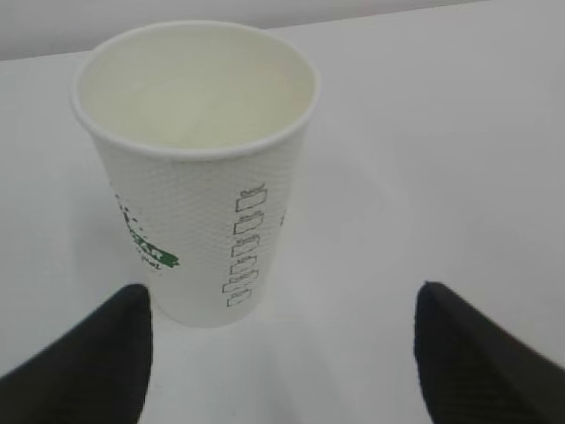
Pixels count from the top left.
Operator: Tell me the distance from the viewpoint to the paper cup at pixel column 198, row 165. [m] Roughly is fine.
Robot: 0.15
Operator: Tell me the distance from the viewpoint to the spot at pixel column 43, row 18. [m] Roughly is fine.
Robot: 0.40
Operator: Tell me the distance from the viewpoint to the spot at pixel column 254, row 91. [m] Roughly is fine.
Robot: 0.21
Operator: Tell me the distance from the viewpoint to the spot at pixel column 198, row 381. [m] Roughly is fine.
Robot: 0.22
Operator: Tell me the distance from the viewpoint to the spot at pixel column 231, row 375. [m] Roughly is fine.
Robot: 0.22
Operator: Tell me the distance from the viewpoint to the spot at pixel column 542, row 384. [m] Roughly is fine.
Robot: 0.08
